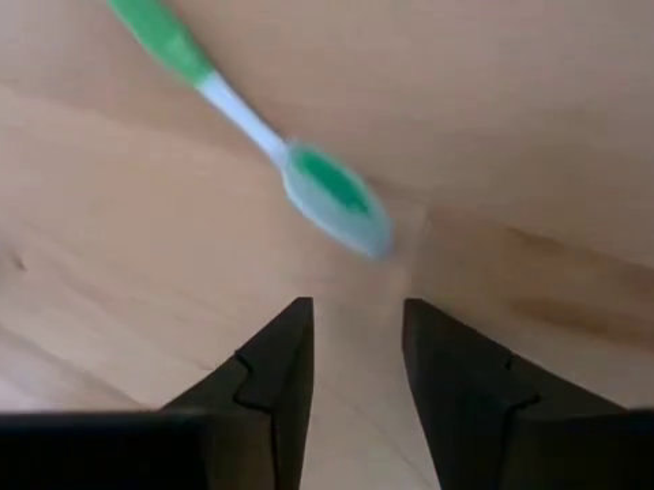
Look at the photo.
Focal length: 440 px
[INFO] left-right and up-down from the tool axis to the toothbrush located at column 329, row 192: 0.3in left; 1.2in up
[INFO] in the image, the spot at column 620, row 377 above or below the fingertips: below
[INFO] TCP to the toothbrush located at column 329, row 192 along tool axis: 0.3in
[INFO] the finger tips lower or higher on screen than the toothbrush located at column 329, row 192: lower
